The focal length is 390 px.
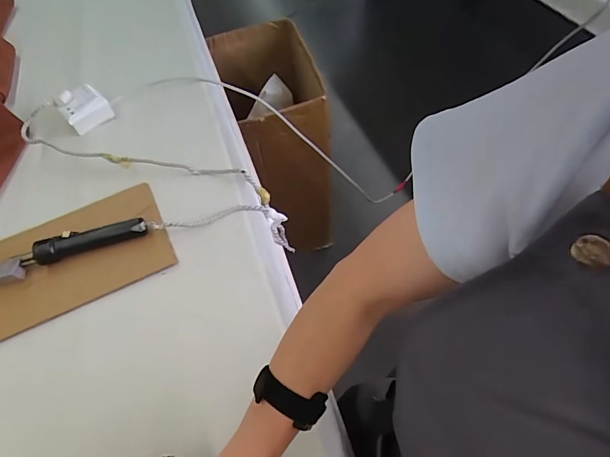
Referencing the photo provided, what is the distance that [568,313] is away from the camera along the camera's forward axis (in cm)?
17.4

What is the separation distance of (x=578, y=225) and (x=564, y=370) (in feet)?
0.20

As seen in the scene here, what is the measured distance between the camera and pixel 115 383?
1.533 ft

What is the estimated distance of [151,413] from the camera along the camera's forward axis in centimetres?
46.4

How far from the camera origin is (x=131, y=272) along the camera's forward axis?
0.57 m

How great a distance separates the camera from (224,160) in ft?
2.91

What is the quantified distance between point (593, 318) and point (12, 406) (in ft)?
1.82

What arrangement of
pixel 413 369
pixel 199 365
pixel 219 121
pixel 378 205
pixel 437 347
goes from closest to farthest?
pixel 437 347 < pixel 413 369 < pixel 199 365 < pixel 219 121 < pixel 378 205

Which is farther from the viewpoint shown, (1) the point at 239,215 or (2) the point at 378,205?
(2) the point at 378,205

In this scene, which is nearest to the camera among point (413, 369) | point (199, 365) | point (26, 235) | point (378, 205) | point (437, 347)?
point (437, 347)

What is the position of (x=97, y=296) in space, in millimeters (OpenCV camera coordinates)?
(-303, 98, 546)

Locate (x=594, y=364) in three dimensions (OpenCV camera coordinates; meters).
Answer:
(0.116, 0.055, 0.165)

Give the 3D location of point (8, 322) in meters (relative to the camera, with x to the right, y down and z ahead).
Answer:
(-0.419, 0.133, 0.522)

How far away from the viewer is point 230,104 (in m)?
0.90

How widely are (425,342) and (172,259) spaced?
1.421 ft

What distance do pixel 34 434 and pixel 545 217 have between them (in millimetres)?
536

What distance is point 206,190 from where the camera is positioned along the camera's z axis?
689 mm

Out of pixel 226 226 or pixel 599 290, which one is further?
pixel 226 226

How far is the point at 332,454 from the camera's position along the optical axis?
421mm

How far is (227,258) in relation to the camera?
23.57 inches

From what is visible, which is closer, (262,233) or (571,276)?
(571,276)

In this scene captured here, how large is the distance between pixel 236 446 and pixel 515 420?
0.24 metres

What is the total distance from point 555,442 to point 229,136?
813mm
